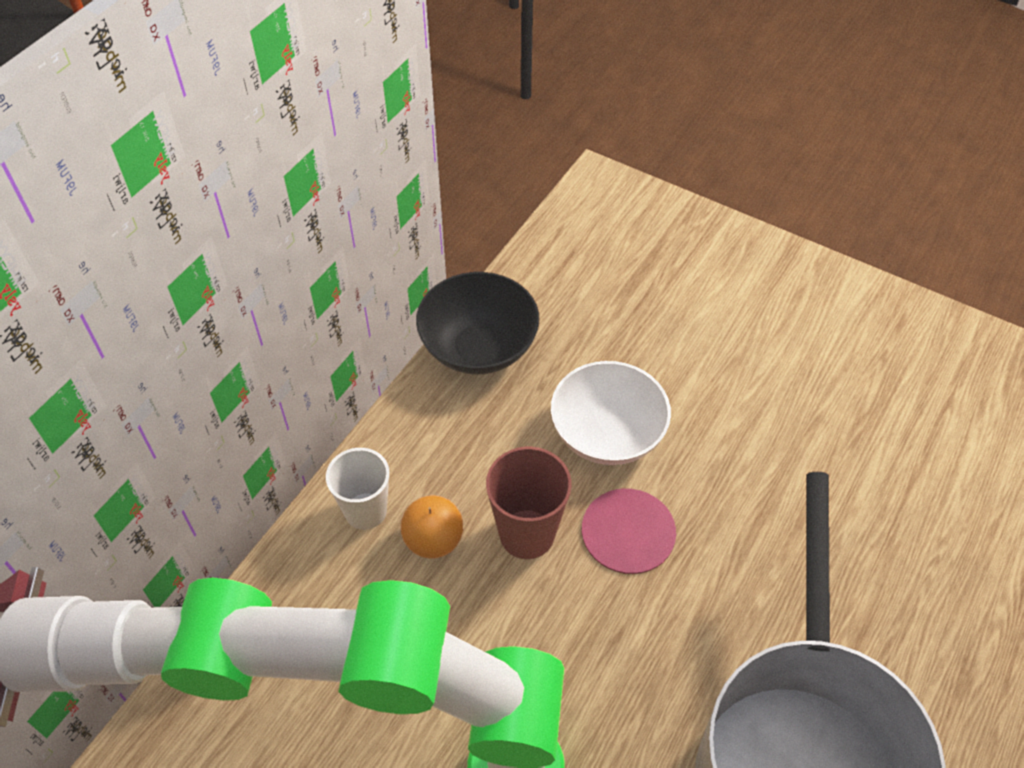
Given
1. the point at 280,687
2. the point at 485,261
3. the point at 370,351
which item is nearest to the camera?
the point at 280,687

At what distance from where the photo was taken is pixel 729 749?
40.25 inches

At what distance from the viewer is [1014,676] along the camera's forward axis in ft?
3.507

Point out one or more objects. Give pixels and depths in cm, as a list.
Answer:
- cup [360, 482]: 117.0 cm

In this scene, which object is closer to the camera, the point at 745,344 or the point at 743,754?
the point at 743,754

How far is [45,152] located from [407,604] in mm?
592

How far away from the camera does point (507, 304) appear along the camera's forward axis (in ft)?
4.326

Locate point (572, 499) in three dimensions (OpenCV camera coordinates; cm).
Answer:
(6.8, 12.9, 118.6)

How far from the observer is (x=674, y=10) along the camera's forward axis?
2.929 m

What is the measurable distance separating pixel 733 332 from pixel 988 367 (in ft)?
1.014

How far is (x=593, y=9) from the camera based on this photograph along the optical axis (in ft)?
9.614

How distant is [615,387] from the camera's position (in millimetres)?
1252

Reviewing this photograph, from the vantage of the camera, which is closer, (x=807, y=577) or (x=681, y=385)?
(x=807, y=577)

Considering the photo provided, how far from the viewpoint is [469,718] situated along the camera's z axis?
80.8cm

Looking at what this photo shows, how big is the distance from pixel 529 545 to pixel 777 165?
173.9cm

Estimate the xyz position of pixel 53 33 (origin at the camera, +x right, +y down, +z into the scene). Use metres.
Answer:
(-0.426, -0.326, 0.987)

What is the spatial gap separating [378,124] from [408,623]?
95.3 cm

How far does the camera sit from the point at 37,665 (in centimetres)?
84.4
